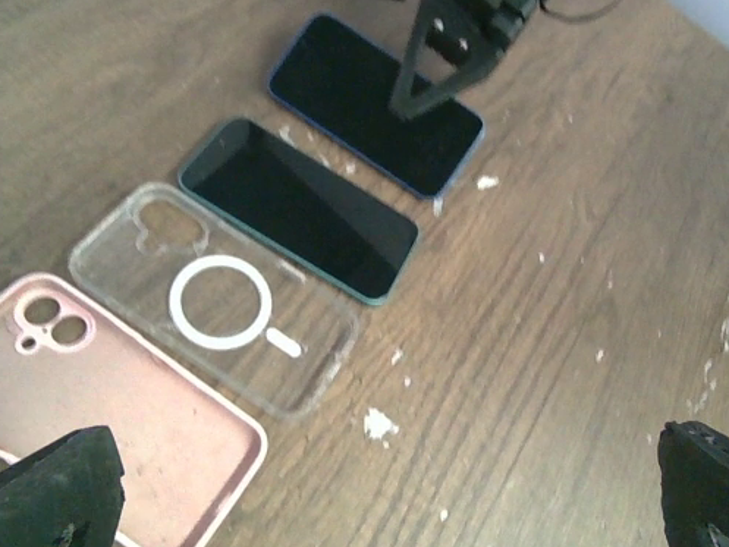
distance from camera to pixel (219, 377)? Measure in m. Tell me briefly.
=> The range from the camera to pixel (219, 377) is 0.306 m.
Find the depth of pixel (24, 176). Measure in m. Tell me briefly.
=> Pixel (24, 176) lies at roughly 0.328 m from the camera.
Pixel (269, 450) further away than pixel (631, 308)? Return a boolean.
=> false
